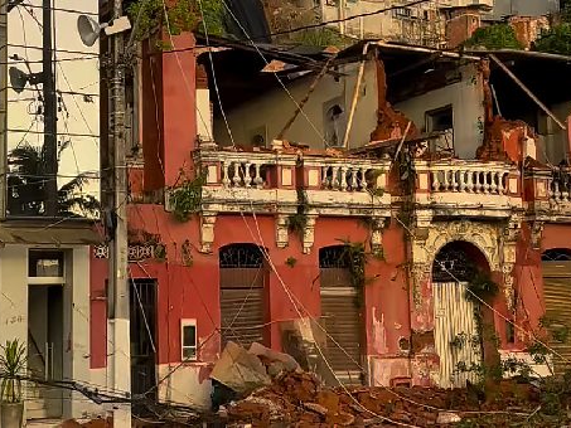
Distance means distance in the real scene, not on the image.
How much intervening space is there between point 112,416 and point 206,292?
3.35 meters

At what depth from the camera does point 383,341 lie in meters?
18.4

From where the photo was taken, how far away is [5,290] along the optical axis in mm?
15515

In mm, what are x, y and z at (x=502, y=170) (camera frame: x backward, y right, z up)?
(-19672, 4668, 937)

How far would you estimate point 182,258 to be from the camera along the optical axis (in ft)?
55.6

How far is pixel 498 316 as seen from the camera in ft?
64.4

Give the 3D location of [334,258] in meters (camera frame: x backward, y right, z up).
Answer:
(-18.68, 1.00, -0.91)

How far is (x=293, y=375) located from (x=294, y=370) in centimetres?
18

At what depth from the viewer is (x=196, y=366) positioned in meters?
16.8

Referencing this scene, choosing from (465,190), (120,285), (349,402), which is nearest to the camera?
(120,285)

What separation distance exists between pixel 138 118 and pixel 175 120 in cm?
112

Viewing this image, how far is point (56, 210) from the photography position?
15658 millimetres

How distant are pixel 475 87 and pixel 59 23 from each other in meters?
9.53

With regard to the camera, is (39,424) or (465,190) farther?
(465,190)

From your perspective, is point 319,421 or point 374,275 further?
point 374,275

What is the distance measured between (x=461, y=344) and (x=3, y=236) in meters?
9.75

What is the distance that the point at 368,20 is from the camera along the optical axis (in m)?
37.0

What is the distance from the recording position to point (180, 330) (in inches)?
661

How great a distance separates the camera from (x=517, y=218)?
64.8 ft

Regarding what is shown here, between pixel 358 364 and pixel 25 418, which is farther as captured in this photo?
pixel 358 364

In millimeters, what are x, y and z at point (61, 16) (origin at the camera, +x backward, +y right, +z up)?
(-16184, -3904, 3435)

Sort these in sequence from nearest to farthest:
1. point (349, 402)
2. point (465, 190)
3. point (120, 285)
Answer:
1. point (120, 285)
2. point (349, 402)
3. point (465, 190)

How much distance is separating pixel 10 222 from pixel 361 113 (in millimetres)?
8471
